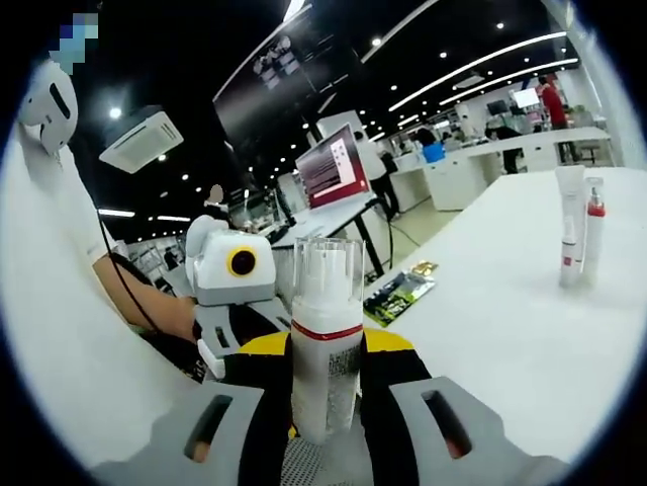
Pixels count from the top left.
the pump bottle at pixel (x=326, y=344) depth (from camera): 8.6 centimeters.
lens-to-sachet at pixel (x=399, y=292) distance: 44.1 centimeters.
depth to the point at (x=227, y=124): 72.7 centimeters.
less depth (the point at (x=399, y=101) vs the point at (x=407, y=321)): The point at (x=407, y=321).
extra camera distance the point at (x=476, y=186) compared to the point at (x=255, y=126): 156.1 centimeters.
